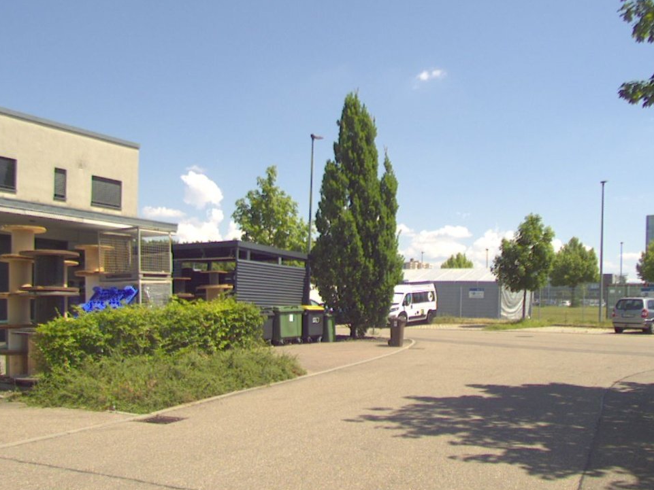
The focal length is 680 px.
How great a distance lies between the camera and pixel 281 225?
32332mm

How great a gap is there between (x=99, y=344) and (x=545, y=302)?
33.0m

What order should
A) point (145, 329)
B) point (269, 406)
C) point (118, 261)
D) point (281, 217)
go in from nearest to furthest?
point (269, 406), point (145, 329), point (118, 261), point (281, 217)

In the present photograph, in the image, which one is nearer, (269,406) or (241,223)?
(269,406)

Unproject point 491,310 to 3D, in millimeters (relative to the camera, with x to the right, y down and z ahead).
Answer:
(13074, 5076, 53839)

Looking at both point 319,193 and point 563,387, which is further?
point 319,193

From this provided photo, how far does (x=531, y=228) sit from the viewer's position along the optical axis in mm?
37483

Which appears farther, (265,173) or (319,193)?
(265,173)

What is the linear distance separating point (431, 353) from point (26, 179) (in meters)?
18.3

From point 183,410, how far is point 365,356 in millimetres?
10038

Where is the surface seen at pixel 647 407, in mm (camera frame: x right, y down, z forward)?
(4519, 2233, 9445)

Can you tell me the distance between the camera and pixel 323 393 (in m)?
11.2

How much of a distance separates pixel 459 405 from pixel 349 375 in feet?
15.2

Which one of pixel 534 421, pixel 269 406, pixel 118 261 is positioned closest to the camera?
pixel 534 421

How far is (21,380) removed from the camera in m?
11.6

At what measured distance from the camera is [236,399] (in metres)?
10.7

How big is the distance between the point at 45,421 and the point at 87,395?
4.18 feet

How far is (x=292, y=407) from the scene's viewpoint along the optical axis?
972 centimetres

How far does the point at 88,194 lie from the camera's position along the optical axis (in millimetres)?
30491

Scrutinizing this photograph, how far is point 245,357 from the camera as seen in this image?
13.2 metres

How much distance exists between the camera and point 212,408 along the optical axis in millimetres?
9798

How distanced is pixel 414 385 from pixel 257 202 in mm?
22481

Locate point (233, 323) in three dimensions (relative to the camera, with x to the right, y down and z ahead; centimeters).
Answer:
(-189, 155, 1372)
